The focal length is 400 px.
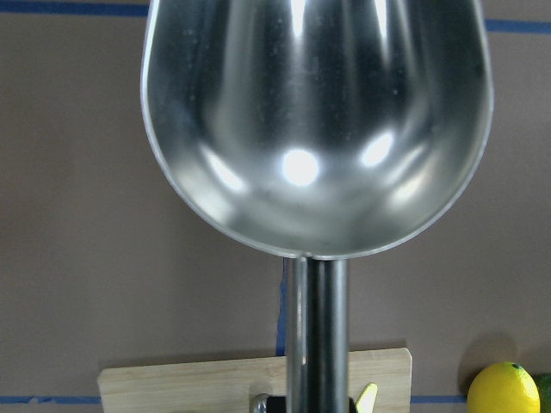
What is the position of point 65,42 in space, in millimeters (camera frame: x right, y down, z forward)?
(-178, -137, 334)

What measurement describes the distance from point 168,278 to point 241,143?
0.301m

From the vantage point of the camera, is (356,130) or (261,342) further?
(261,342)

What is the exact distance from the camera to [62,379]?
0.428 meters

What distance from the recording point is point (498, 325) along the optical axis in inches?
17.00

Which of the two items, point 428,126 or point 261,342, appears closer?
point 428,126

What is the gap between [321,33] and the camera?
0.138 metres

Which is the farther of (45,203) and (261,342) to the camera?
(261,342)

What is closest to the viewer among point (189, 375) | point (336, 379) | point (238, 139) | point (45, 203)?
point (336, 379)

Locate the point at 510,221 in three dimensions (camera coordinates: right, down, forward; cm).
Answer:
(23.4, 1.6, 39.7)

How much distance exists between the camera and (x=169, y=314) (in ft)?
1.349

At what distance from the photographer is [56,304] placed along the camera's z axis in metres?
0.403

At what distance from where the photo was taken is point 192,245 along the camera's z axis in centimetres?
39.1

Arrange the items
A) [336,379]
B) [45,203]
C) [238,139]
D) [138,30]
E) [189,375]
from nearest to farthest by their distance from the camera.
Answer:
[336,379] < [238,139] < [138,30] < [45,203] < [189,375]

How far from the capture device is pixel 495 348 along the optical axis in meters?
0.439

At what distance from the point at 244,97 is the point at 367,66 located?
1.73 inches

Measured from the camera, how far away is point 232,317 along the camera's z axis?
0.415 metres

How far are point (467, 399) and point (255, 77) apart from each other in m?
0.461

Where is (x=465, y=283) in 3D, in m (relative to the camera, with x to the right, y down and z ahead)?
(0.197, 0.082, 0.415)

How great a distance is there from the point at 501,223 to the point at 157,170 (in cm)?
34.0

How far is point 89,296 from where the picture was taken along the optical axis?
402 mm

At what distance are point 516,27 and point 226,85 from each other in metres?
0.329
